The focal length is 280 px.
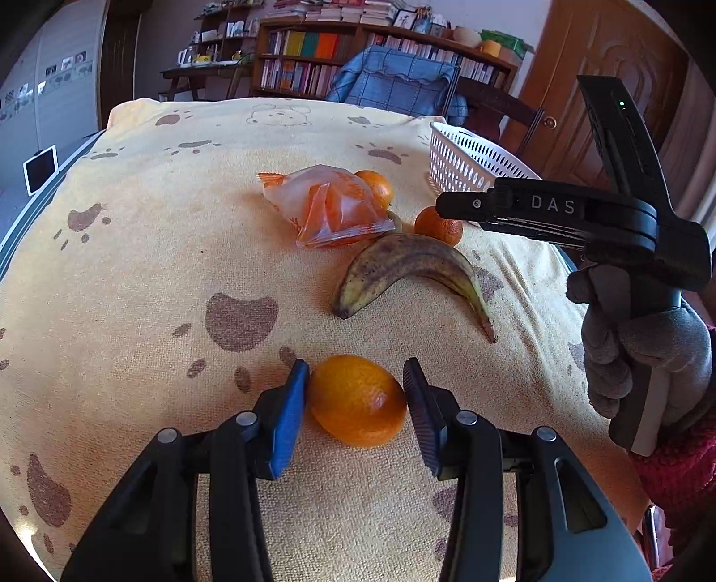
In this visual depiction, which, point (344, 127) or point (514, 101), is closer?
point (344, 127)

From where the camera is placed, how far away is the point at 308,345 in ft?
0.47

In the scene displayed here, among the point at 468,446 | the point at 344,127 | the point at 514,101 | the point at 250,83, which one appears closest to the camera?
the point at 468,446

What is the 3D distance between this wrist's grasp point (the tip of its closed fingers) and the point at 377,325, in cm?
4.0

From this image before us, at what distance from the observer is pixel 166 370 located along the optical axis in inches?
4.39

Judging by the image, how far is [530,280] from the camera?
0.803ft

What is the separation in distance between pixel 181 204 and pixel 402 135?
1.201 ft

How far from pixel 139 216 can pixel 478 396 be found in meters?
0.28

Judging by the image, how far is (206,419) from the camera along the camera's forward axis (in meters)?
0.10

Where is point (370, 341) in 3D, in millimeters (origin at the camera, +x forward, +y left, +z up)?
(156, -9, -26)

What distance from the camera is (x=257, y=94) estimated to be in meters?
1.49

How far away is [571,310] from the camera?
23.8 cm

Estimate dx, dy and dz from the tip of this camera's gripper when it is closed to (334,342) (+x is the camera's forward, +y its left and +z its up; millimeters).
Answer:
(19, 11, 9)

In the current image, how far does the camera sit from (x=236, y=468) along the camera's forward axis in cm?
5.2

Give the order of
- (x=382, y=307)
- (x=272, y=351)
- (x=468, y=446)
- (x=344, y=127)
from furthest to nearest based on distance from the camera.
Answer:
1. (x=344, y=127)
2. (x=382, y=307)
3. (x=272, y=351)
4. (x=468, y=446)

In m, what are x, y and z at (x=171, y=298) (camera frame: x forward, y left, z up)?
(0.137, 0.110, -0.002)

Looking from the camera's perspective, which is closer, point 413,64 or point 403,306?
point 403,306

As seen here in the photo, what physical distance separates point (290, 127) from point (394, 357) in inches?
13.51

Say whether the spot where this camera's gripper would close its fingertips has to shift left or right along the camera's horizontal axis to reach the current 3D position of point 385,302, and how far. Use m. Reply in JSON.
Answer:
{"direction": "right", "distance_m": 0.020}

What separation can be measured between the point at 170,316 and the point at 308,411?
94 mm

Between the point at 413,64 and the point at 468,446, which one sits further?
the point at 413,64

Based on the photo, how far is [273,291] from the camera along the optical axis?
6.32 inches

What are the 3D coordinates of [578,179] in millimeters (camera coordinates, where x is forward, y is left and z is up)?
(1008, -1184, 615)

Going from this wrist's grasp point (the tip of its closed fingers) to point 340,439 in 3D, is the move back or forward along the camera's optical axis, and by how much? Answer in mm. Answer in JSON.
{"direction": "back", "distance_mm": 28}

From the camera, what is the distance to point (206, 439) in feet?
0.22

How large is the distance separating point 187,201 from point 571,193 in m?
0.26

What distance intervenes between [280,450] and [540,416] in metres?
0.17
